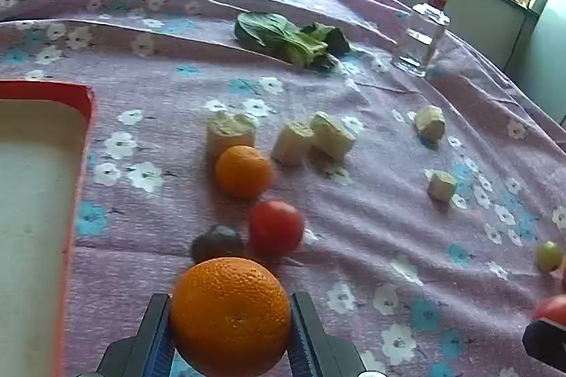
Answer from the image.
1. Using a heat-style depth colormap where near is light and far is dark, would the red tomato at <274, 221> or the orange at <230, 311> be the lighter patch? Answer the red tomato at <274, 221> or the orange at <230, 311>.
the orange
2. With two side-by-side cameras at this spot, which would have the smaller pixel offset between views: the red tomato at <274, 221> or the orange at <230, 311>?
the red tomato
